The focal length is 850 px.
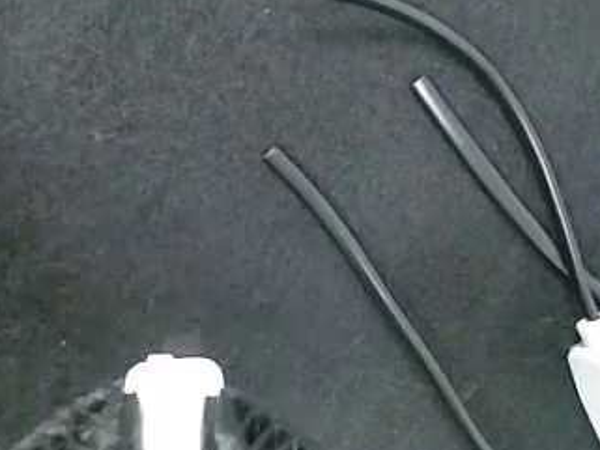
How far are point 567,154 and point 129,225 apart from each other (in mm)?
121

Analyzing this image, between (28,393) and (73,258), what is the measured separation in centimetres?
3.8

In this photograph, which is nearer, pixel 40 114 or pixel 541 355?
pixel 40 114

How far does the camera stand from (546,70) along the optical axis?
0.242 m

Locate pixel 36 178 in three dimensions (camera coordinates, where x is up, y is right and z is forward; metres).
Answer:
(0.012, -0.068, 0.215)

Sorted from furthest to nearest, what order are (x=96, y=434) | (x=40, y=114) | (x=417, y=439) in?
1. (x=417, y=439)
2. (x=40, y=114)
3. (x=96, y=434)

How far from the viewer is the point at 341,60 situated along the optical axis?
0.755 feet

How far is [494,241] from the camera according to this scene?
0.793 feet

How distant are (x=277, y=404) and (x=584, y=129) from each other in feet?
0.371

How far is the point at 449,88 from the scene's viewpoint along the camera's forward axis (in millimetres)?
237

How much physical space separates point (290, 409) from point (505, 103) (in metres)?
0.101

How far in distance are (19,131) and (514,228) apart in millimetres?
136

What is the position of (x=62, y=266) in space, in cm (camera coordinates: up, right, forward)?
(-1.1, -6.2, 21.8)

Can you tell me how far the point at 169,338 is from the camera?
22.5cm

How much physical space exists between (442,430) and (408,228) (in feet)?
0.192

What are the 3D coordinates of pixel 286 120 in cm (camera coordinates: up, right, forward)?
(2.7, -0.4, 22.8)

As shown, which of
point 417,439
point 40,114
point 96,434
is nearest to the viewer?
point 96,434

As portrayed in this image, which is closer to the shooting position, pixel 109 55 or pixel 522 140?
pixel 109 55

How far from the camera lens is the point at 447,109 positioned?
23.6 centimetres

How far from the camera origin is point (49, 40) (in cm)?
21.4

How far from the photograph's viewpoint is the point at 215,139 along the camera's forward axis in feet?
0.735

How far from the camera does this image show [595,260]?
0.815 feet
